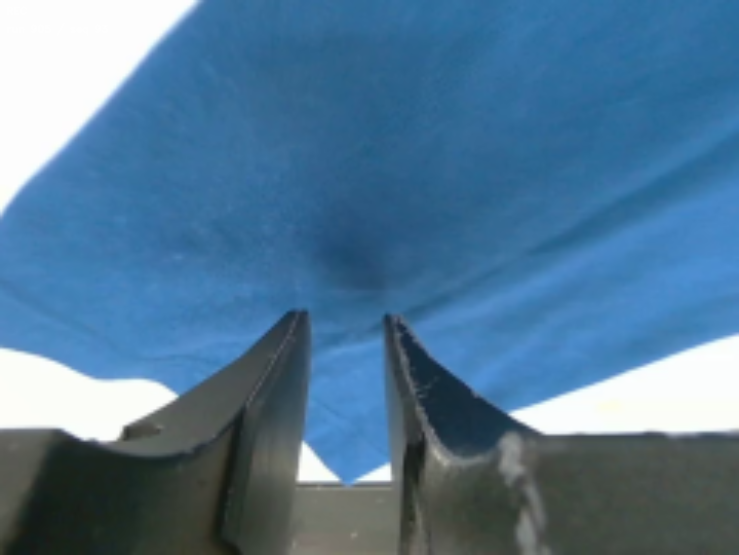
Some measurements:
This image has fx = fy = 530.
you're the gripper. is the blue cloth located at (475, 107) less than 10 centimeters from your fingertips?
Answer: yes
